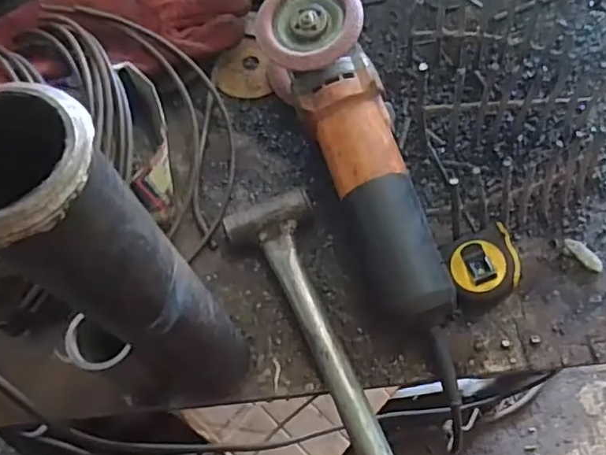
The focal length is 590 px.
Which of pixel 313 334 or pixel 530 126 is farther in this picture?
pixel 530 126

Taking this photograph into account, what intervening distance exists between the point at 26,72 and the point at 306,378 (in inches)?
12.58

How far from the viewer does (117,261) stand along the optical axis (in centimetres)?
23.5

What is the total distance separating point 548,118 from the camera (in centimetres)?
49.9

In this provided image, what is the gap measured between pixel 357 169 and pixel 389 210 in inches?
1.56

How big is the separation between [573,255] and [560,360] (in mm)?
87

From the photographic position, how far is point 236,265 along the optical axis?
49.0cm

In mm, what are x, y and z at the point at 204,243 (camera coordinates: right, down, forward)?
(-79, 13, 492)

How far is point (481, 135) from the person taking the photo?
1.651ft

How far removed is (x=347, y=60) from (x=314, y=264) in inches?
6.49

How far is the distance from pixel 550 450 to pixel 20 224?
1.28 meters

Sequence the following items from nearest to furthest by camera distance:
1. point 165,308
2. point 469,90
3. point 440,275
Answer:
1. point 165,308
2. point 440,275
3. point 469,90

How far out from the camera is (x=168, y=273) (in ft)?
0.89

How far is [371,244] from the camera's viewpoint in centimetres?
43.7

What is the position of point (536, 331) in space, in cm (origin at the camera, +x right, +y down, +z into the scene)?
(17.9, 8.0, 43.5)

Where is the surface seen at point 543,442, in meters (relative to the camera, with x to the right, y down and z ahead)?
(0.515, 0.462, 1.215)

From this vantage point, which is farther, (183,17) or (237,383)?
(183,17)

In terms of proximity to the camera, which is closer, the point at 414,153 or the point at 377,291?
the point at 377,291

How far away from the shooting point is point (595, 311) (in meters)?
0.43

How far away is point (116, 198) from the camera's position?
0.22 m

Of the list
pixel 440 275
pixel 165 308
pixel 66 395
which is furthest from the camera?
pixel 66 395

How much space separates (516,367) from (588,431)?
3.174 feet

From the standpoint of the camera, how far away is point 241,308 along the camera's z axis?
1.557 feet
